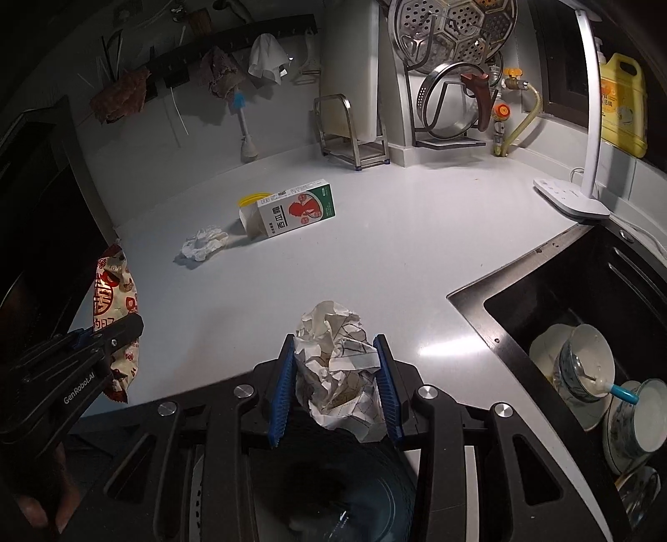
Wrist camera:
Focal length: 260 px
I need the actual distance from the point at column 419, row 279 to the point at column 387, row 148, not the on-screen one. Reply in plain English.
roughly 38 centimetres
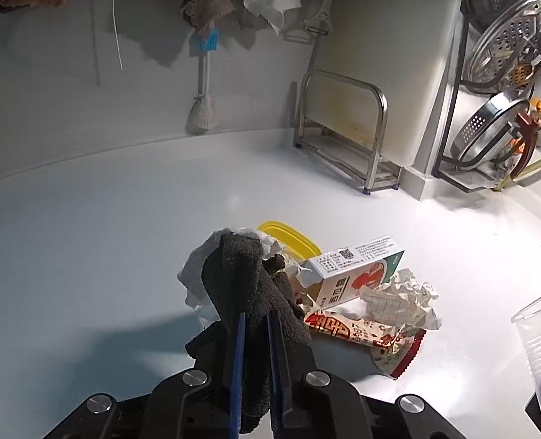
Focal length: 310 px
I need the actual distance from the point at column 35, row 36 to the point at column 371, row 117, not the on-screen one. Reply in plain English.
roughly 54 centimetres
